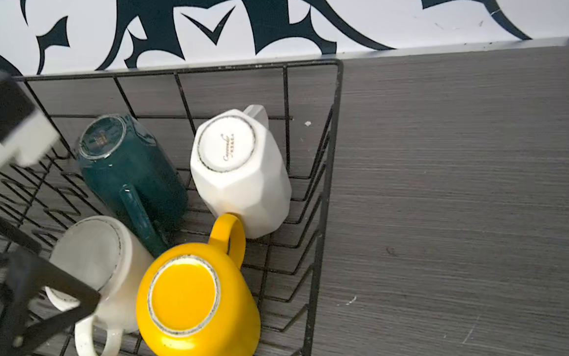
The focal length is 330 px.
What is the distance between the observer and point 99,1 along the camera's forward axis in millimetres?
497

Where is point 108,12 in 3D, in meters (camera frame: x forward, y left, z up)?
(0.511, 0.286, 0.250)

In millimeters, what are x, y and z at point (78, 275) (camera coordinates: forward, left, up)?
(236, 168, -74)

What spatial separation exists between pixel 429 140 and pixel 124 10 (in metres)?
0.468

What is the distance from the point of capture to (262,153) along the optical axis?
25.0 centimetres

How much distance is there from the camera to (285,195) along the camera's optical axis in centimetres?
31.1

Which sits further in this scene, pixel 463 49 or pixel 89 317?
pixel 463 49

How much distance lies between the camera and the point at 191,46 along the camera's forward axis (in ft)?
1.789

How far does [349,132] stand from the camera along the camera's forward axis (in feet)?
1.410

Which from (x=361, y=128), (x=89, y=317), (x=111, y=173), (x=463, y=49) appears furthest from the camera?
(x=463, y=49)

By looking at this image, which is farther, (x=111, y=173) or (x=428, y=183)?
(x=428, y=183)

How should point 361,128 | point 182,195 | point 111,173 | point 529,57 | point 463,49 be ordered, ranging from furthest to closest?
point 463,49, point 529,57, point 361,128, point 182,195, point 111,173

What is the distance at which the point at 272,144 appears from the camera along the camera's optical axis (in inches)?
10.44

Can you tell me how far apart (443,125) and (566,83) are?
0.416 feet

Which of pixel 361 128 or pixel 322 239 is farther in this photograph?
pixel 361 128

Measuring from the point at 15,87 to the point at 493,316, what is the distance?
389 millimetres

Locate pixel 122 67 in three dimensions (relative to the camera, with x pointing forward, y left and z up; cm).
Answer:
(59.0, 30.4, 19.3)

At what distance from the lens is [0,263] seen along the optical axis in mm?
158

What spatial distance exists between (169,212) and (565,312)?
34.6cm

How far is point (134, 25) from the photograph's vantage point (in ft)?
1.719

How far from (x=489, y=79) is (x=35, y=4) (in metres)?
0.663

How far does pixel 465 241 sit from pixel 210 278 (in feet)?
0.827

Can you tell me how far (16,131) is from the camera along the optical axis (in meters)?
0.173
